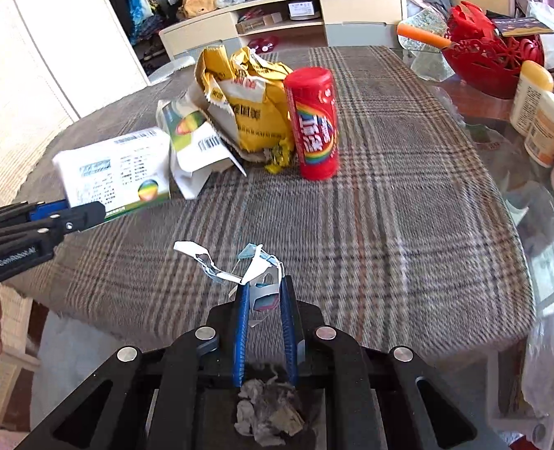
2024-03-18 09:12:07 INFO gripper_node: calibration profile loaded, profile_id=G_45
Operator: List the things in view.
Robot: Gold bag, red can, white packaging, crumpled scrap, table, grippers, drawers, red basket, containers.
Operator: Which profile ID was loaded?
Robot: The loaded profile ID was G_45.
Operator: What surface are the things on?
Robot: They are on a table with a dark, woven-looking striped top.
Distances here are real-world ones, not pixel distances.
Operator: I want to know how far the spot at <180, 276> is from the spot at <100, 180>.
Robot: roughly 10.2 cm
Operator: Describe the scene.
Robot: A gripper holds a crumpled white and blue scrap over a dark striped table. Further back are a shiny gold bag, a red can and some white packaging, with another gripper reaching in from the left. Drawers, clear plastic and more containers are visible around the table.
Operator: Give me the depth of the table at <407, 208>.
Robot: roughly 17.9 cm
